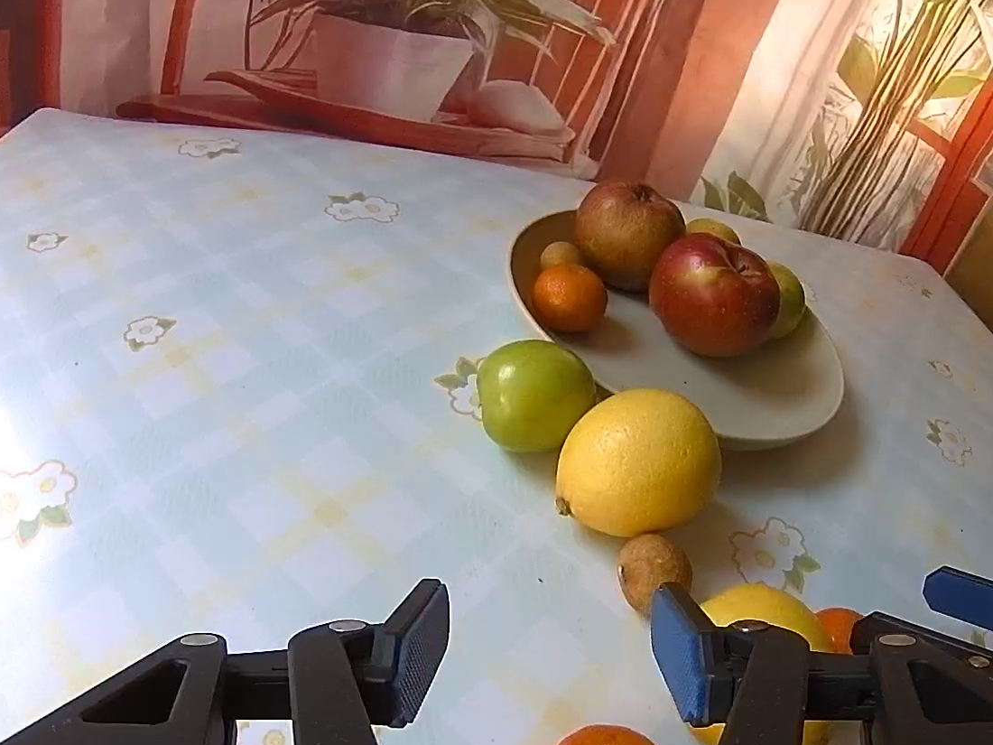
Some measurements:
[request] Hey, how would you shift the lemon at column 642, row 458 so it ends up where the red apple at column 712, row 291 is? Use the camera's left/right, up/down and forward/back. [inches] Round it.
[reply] right: 2 inches, up: 3 inches, forward: 3 inches
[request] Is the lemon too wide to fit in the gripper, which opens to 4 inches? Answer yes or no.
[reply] no
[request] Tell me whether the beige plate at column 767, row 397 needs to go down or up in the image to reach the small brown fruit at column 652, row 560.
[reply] down
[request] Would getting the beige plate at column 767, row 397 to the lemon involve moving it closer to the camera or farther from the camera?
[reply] closer
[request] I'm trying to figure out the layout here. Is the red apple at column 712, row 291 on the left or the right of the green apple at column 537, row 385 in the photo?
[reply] right
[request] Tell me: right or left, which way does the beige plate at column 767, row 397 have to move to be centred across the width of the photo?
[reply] left
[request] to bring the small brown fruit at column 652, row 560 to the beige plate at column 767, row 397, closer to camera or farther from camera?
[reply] farther
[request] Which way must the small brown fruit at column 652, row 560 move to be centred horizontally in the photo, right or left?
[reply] left
